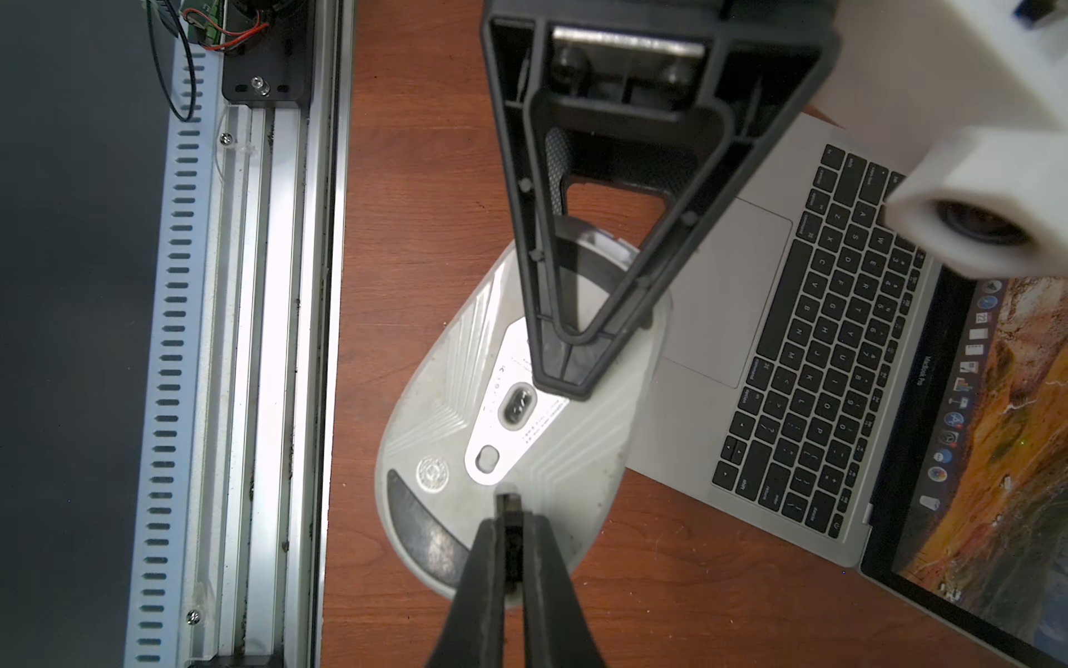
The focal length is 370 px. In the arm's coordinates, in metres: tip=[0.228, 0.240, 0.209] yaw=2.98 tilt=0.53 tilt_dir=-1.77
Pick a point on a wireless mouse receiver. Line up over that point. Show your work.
Wireless mouse receiver: pixel (509, 506)
Spot straight below the gripper: (512, 415)
Error right in the image ≈ -0.002 m
Error up in the image ≈ 0.009 m, ignoring height (the point only appears below the landing spot because of the viewpoint)
Image right, in the arm's axes = (cos(yaw), sin(yaw)) = (cos(2.98), sin(2.98)) = (-0.987, 0.161)
Image up, in the arm's axes = (-sin(yaw), cos(yaw)) = (-0.161, -0.987)
Move = error right × image right + error up × image up = -0.002 × (-0.987, 0.161) + 0.009 × (-0.161, -0.987) = (0.001, -0.009) m
New position = tip + move = (0.228, 0.240) + (0.001, -0.009) = (0.229, 0.231) m
Distance to move = √(0.001² + (-0.009)²) = 0.009 m
Lined up before moving (within 0.02 m)? 0.009 < 0.02, so yes
